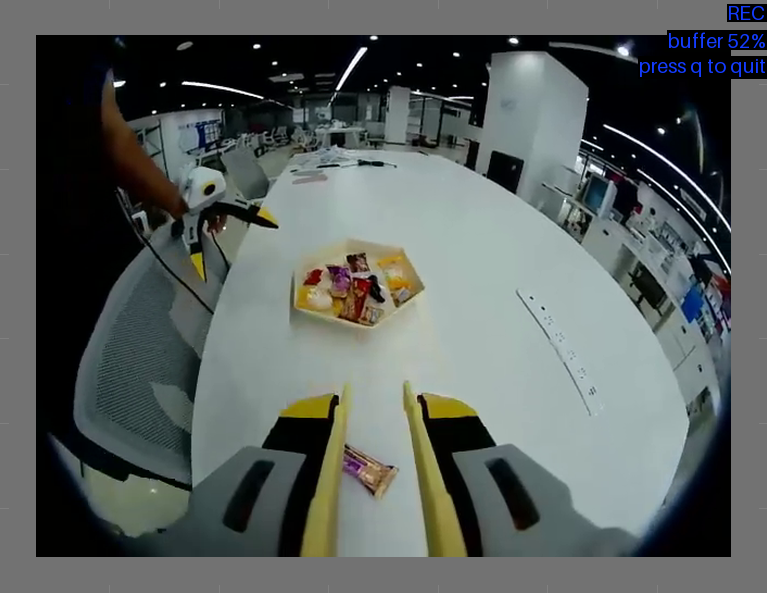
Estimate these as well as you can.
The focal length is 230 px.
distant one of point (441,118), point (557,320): Point (441,118)
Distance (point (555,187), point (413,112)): 501 centimeters
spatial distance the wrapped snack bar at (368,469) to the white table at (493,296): 36 centimeters
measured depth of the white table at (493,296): 40 centimeters
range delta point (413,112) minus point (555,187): 302 centimeters
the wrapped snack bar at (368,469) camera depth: 18 centimeters
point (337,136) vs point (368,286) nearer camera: Point (368,286)
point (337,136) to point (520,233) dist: 543 centimeters
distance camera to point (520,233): 63 centimeters
